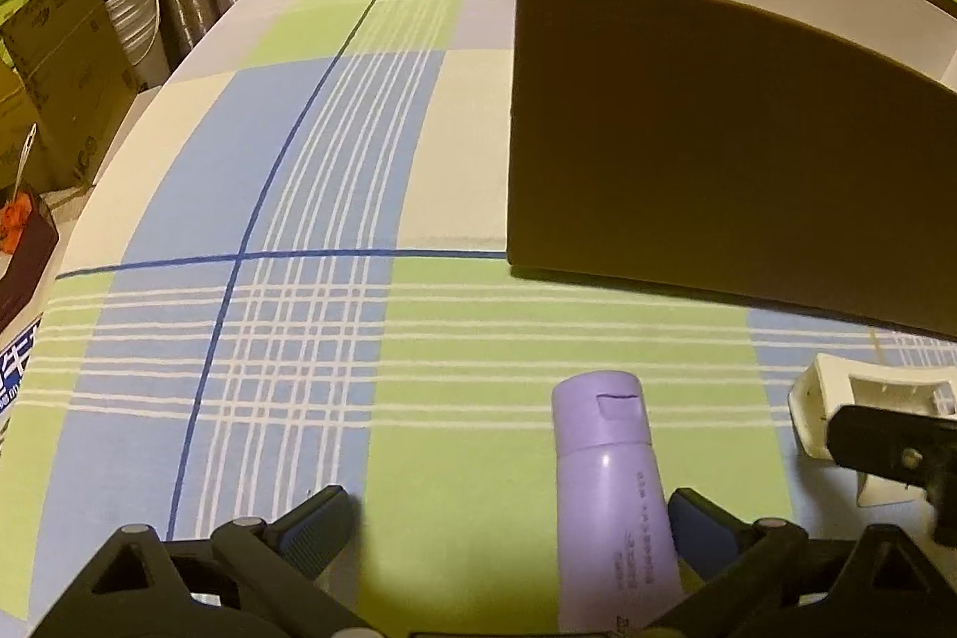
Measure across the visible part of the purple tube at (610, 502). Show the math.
Real size ≈ 3.0 cm
Endpoints: (556, 505), (664, 501)
Size in pixels = √((664 - 556)² + (505 - 501)²) = 108 px
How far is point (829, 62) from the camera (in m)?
0.098
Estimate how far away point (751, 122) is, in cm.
12.2
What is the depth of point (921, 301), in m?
0.177
